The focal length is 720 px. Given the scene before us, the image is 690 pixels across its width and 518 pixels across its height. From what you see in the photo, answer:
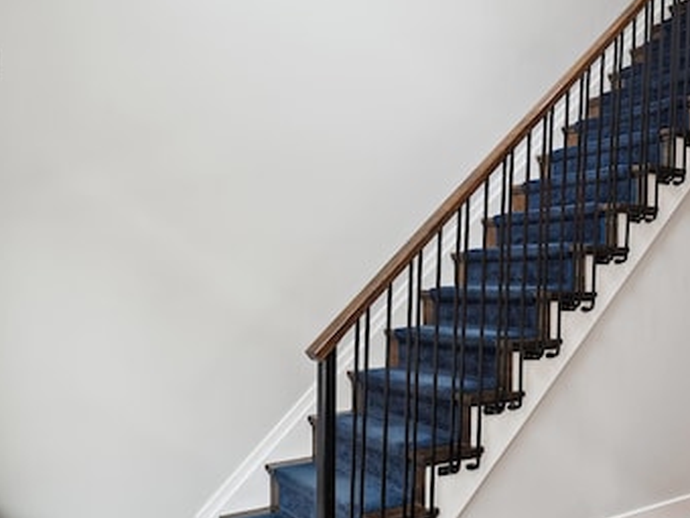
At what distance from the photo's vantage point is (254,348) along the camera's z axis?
3.18 meters

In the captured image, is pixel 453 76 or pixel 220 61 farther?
pixel 453 76

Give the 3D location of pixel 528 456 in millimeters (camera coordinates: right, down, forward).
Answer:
(752, 807, 2915)

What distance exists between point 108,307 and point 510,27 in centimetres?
270

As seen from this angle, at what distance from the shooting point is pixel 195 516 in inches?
119

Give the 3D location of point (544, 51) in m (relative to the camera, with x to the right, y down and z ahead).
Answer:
(1.17, -1.20, 4.25)

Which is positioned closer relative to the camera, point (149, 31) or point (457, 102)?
point (149, 31)

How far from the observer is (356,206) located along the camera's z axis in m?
3.48

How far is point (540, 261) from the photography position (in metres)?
2.91

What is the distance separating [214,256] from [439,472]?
1.29 meters

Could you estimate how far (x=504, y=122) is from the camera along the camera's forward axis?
13.3 feet

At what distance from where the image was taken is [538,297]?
9.73 ft

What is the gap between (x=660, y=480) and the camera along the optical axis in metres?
3.44

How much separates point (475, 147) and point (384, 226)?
2.49 ft

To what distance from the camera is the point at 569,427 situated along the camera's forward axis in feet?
10.0

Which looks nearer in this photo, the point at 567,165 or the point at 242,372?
the point at 242,372

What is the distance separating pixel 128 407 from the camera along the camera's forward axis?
2.90 metres

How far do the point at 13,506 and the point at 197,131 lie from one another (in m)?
1.65

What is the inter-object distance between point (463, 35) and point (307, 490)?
2.50 m

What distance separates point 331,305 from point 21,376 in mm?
1359

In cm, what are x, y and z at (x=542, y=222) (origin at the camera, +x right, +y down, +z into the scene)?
(78, -14, 286)
